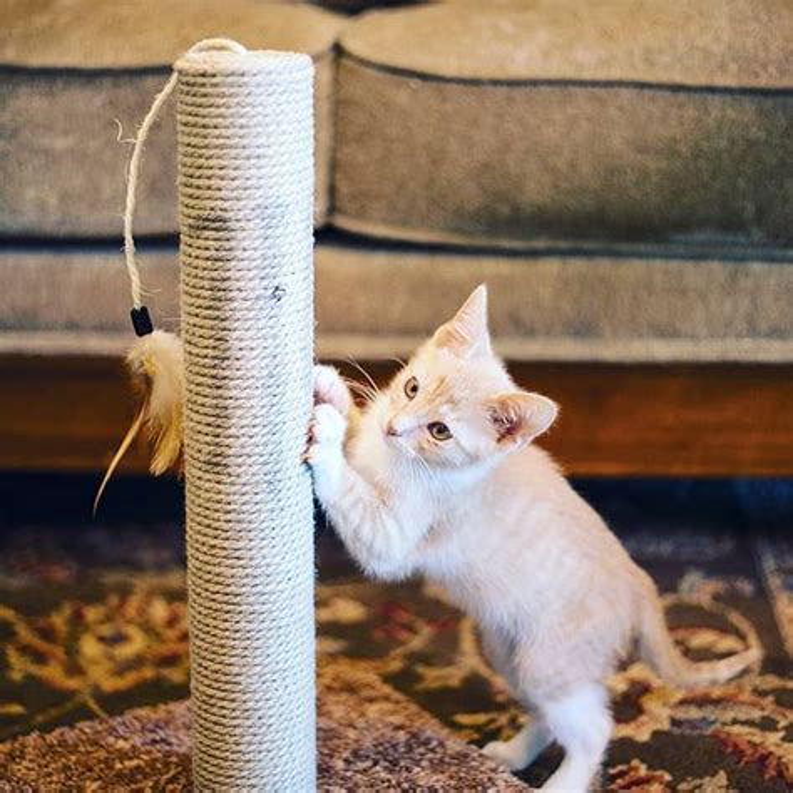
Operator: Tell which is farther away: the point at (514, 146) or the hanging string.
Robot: point at (514, 146)
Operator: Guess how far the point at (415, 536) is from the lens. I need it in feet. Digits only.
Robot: 4.2
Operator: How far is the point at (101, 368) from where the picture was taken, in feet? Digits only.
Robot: 5.0
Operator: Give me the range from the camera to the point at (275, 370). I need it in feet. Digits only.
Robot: 3.9
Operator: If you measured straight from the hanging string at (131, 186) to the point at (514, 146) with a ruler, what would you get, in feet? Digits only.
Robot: 1.3
